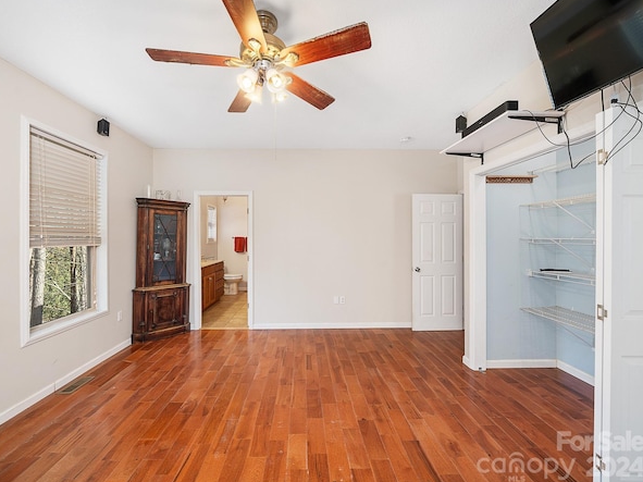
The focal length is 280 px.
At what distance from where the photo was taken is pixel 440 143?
4.04 m

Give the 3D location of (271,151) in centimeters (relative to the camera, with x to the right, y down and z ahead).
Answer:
(-76, -137, 433)

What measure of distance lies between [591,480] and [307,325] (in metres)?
3.21

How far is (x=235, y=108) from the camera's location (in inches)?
86.5

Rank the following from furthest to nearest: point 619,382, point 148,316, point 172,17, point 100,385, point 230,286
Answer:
1. point 230,286
2. point 148,316
3. point 100,385
4. point 172,17
5. point 619,382

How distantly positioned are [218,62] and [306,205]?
2788mm

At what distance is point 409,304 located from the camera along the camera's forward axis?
440 cm

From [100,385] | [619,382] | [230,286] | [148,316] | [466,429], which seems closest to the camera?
[619,382]

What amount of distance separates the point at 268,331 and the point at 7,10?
388cm

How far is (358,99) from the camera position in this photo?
271cm

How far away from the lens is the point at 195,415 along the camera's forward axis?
2246 millimetres

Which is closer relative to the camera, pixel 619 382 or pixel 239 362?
pixel 619 382

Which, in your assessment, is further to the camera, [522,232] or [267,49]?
[522,232]

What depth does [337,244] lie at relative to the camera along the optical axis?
4.38 meters

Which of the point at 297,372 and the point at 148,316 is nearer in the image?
the point at 297,372

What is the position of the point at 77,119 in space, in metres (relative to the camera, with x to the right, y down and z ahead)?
(-2.46, -1.24, 2.84)

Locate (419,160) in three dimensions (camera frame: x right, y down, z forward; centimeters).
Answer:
(152, -126, 439)

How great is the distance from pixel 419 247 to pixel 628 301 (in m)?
2.85

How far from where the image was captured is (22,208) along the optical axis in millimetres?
2262

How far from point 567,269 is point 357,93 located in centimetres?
281

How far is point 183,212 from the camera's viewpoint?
4.16 m

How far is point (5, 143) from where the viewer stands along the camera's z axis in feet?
7.02

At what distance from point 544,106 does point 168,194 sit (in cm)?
448
